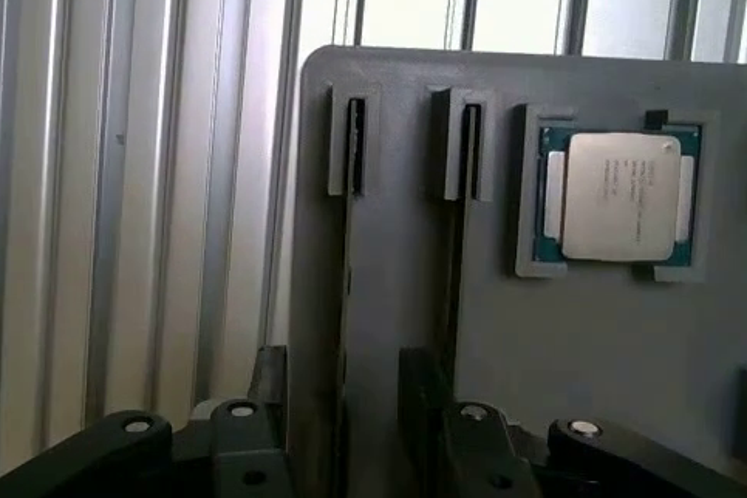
The span of the processor chip from edge to edge is 3.9 cm.
The depth of the processor chip is 19.7 cm.
